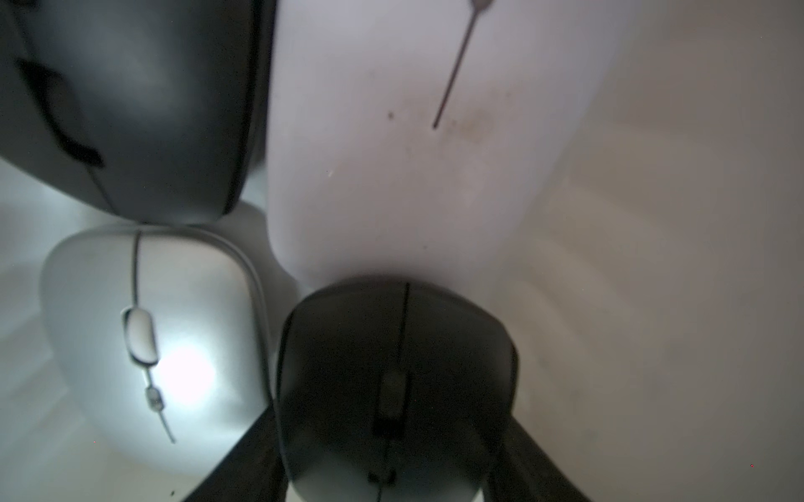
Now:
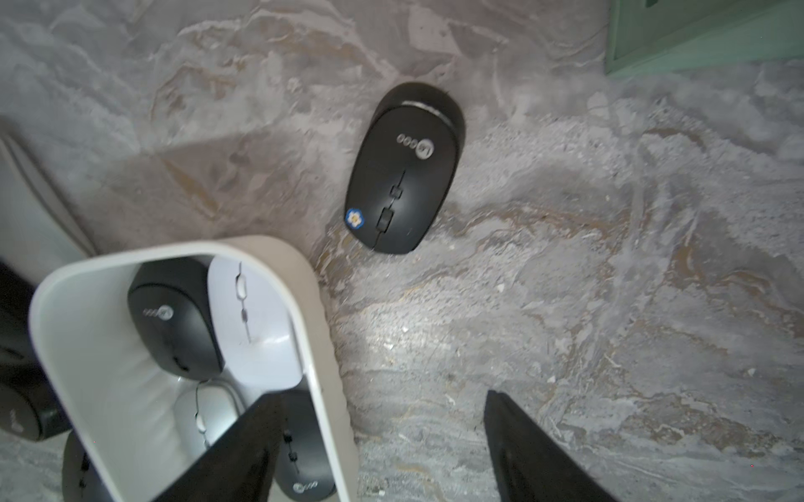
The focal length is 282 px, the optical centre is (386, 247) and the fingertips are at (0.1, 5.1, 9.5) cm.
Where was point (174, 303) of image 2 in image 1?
out of view
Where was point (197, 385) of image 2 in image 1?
[137, 228]
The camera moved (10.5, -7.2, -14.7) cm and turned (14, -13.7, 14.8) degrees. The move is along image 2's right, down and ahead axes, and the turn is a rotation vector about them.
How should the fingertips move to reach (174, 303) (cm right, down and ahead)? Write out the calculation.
Match in image 1: out of view, so can't triangulate
Depth by eye ≈ 18.8 cm
Right of the camera ≈ -14.1 cm
Down from the camera ≈ 3.5 cm
From the fingertips = (right, down, depth) - fingertips = (-14.1, 3.5, 18.8) - (0.1, 5.1, 9.5) = (-14.2, -1.6, 9.3) cm
Is that point where the fingertips would close? no
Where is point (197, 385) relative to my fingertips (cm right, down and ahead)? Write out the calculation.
Match in image 1: (137, 228)
Lens distortion: small, but non-square pixels can throw off triangulation
Depth by eye ≈ 22.6 cm
Right of the camera ≈ -15.1 cm
Down from the camera ≈ 10.4 cm
From the fingertips = (right, down, depth) - fingertips = (-15.1, 10.4, 22.6) - (0.1, 5.1, 9.5) = (-15.2, 5.3, 13.1) cm
Is that point where the fingertips would close? no
